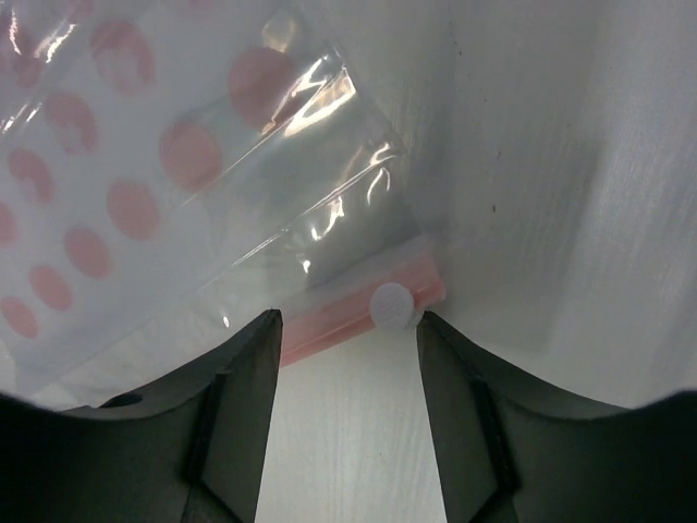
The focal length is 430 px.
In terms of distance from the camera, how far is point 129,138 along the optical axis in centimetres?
16.3

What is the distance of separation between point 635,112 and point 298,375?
0.15 m

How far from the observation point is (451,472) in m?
0.10

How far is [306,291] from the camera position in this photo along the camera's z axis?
0.16m

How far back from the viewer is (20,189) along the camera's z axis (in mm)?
192

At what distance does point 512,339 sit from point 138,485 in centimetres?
12.1

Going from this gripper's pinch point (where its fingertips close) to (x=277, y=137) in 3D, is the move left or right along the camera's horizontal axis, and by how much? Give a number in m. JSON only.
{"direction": "left", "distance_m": 0.024}

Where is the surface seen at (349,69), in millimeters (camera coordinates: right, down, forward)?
(-1, -60, 128)

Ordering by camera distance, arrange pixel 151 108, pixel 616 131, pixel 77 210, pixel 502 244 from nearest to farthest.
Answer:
pixel 616 131, pixel 502 244, pixel 151 108, pixel 77 210

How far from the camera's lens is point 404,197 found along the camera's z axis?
5.44 inches

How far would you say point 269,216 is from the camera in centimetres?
15.7

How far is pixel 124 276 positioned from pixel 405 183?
13.6 centimetres

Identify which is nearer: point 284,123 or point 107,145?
point 284,123

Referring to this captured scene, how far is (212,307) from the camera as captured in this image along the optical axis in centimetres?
18.2

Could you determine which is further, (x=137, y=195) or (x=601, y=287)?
(x=137, y=195)

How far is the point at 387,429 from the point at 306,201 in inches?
3.94

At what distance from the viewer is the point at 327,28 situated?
12.6 cm

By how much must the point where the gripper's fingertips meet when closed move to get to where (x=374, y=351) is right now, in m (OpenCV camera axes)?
(0.010, 0.013, 0.016)

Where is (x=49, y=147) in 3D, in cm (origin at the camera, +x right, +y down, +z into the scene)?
(-12.8, -5.0, 17.8)

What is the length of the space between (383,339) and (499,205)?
0.07m

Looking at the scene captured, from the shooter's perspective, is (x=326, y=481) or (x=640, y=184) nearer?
(x=640, y=184)

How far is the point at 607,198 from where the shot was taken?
0.12m

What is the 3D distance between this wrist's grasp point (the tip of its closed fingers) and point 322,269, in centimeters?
2.2

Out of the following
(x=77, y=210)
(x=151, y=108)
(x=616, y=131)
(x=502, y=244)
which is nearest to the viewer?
(x=616, y=131)

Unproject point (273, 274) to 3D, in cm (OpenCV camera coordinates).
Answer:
(-3.1, 0.3, 16.6)

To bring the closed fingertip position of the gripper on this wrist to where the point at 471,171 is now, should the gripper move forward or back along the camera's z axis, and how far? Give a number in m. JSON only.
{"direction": "back", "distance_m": 0.021}

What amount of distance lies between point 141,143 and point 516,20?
0.14 meters
